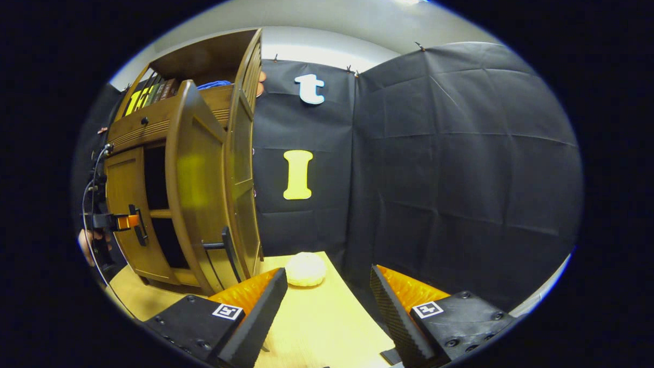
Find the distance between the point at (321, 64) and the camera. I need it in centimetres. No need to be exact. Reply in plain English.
Depth: 107cm.

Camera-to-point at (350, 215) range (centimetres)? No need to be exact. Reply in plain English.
I'd estimate 122cm.

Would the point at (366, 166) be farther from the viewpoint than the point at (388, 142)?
yes

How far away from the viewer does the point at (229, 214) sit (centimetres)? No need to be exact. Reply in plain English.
Its depth is about 38cm.

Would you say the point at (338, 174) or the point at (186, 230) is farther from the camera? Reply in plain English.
The more distant is the point at (338, 174).

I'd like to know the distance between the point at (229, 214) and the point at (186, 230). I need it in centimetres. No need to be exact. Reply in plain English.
Just about 29cm.

